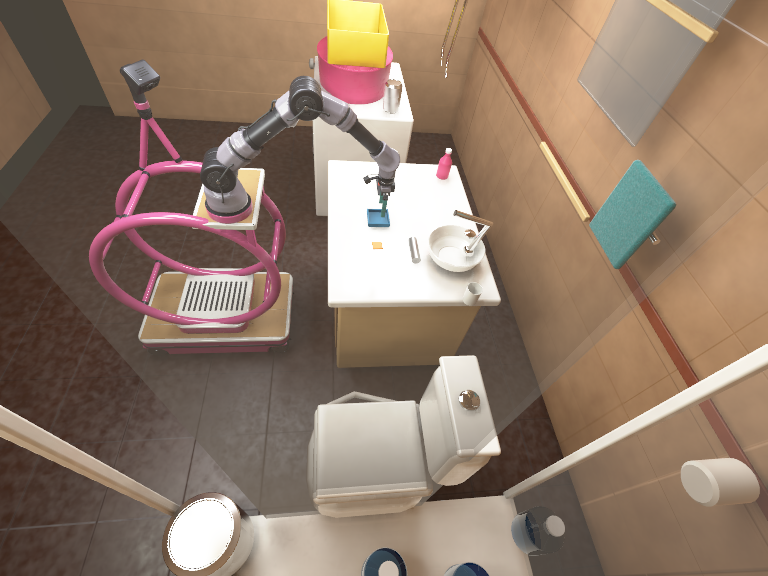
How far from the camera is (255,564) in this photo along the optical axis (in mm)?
1680

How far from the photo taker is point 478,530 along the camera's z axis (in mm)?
1853

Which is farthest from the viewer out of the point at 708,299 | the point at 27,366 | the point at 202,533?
the point at 27,366

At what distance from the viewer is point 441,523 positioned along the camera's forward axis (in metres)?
1.853

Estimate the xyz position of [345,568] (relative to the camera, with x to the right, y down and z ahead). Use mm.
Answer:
(-169, 1235, 1707)

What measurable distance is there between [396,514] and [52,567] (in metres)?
1.464

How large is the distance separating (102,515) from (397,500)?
133.6 cm

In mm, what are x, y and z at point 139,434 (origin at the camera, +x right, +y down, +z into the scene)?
(-1239, 743, 1965)

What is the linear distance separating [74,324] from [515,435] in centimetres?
264.3

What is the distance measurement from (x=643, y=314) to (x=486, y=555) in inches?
50.79

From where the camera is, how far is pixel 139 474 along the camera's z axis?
1.857 metres

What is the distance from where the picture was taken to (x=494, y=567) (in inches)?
69.65

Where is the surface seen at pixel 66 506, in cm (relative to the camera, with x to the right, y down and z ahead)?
(-143.2, 98.6, 174.9)

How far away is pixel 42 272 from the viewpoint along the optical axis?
8.163ft

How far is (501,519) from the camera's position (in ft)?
6.208

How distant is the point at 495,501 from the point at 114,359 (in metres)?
2.197

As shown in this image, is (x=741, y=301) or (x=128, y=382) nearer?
(x=741, y=301)

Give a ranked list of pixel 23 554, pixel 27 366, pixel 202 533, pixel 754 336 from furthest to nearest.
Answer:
pixel 27 366 > pixel 23 554 > pixel 202 533 > pixel 754 336

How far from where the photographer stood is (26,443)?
2.536ft

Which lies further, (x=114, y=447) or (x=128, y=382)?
(x=128, y=382)

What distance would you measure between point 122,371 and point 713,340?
2.710 meters

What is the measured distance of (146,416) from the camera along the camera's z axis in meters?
2.022

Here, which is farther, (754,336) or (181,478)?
(181,478)
